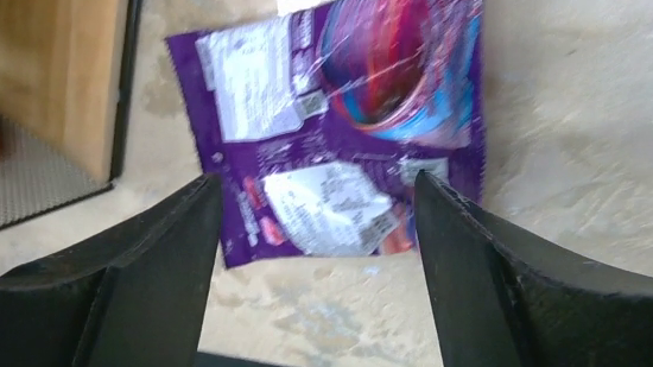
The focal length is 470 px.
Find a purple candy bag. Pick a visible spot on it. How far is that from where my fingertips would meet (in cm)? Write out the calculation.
Where the fingertips would meet: pixel (316, 183), depth: about 14.9 cm
Purple candy bag: pixel (319, 107), depth: about 20.3 cm
Forward = object depth - fingertip depth = 20.3 - 14.9 = 5.4 cm
Right of the fingertips: about 0.1 cm
Down from the fingertips: about -2.6 cm
Distance = sqrt(forward^2 + right^2 + down^2) = sqrt(5.4^2 + 0.1^2 + (-2.6)^2) = 6.0 cm
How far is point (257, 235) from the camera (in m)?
0.255
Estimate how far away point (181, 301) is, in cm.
10.6
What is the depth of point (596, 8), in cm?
17.2
